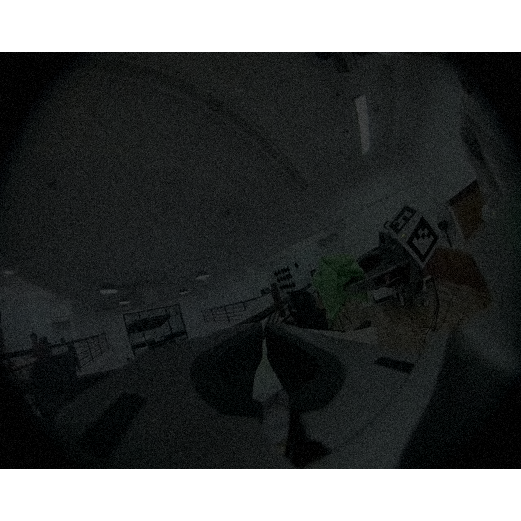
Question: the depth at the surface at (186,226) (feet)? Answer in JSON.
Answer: {"answer_ft": 10.1}

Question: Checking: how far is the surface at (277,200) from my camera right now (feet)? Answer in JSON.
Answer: {"answer_ft": 11.3}

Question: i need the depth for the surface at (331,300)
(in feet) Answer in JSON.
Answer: {"answer_ft": 0.7}

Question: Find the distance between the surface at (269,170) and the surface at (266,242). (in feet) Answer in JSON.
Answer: {"answer_ft": 6.5}

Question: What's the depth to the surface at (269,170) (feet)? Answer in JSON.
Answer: {"answer_ft": 7.9}

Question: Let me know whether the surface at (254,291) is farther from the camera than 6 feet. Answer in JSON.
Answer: {"answer": true}

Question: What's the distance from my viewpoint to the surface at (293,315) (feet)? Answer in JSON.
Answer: {"answer_ft": 3.5}

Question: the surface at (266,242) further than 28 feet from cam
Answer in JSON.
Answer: {"answer": false}

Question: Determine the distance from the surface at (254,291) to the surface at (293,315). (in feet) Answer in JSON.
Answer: {"answer_ft": 12.0}

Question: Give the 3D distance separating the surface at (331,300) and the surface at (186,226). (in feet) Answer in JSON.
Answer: {"answer_ft": 12.5}

